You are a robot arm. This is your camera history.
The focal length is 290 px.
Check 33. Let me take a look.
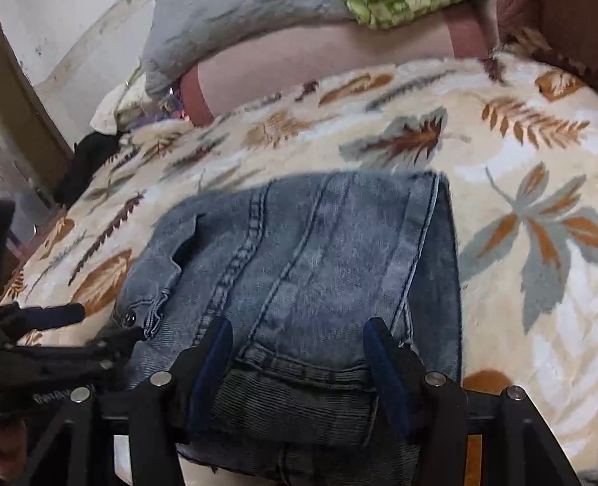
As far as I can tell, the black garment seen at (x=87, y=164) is 739 millimetres from the camera.
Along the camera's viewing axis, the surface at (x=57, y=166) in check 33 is 1004 millimetres out.
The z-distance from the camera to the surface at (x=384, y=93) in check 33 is 416 millimetres.
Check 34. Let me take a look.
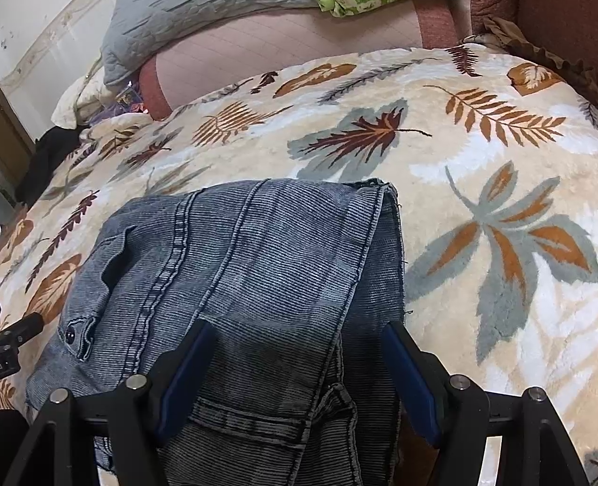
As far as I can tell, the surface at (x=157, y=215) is 167 millimetres from the camera.
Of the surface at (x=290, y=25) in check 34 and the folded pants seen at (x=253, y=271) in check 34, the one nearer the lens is the folded pants seen at (x=253, y=271) in check 34.
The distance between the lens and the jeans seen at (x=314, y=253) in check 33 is 159 millimetres.
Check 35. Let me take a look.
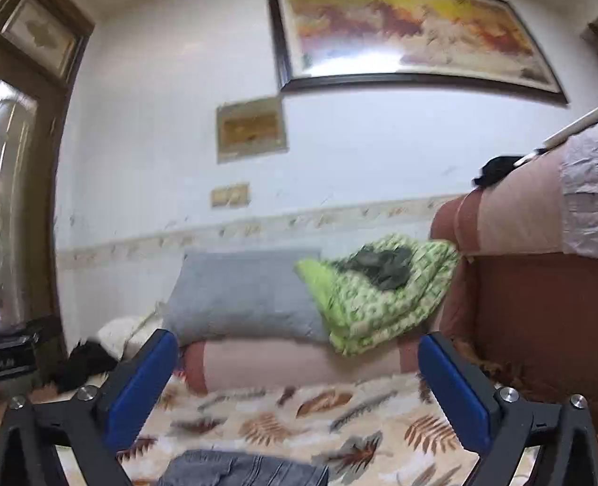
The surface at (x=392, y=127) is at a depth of 1194 millimetres.
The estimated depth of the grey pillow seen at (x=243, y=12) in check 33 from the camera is 502 millimetres.
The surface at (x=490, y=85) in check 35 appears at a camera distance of 1182 millimetres.
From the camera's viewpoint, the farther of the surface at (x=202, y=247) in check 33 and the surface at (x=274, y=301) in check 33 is the surface at (x=202, y=247) in check 33.
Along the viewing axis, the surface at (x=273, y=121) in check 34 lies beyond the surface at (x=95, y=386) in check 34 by 240 millimetres.
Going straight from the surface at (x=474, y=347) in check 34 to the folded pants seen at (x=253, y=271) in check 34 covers 120 millimetres.
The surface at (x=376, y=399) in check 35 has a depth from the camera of 651 millimetres.
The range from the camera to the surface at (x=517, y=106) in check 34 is 251 millimetres.
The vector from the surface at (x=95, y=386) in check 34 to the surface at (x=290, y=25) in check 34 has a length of 663 millimetres.
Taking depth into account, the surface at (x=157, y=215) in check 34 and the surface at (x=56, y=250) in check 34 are 336 millimetres apart.
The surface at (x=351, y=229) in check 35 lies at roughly 1165 millimetres from the camera.
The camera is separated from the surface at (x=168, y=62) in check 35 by 1282 millimetres.
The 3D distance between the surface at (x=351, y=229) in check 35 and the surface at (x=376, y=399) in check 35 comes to 687 millimetres.
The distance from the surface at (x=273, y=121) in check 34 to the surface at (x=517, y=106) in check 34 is 321 millimetres.
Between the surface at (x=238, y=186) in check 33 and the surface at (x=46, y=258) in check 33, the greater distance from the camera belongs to the surface at (x=46, y=258) in check 33.
